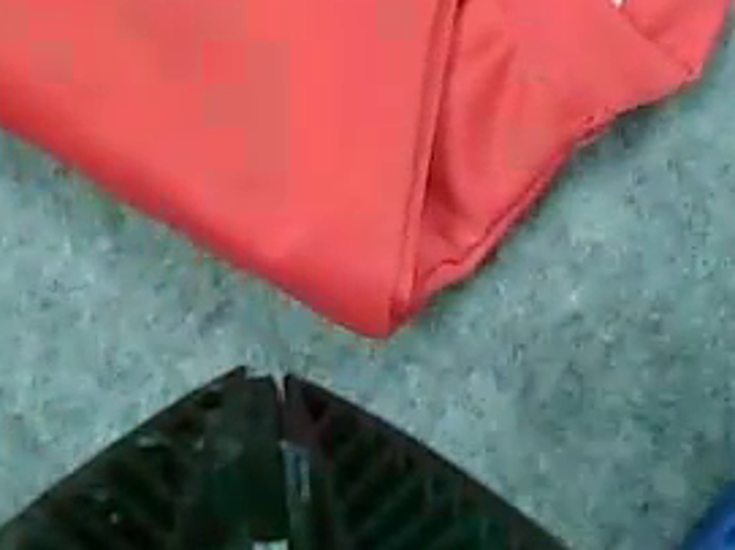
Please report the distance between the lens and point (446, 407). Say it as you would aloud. nine inches
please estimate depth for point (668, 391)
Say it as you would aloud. ten inches
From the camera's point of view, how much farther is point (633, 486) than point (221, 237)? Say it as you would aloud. two inches
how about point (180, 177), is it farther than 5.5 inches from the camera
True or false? true
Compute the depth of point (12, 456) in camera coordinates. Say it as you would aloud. nine inches
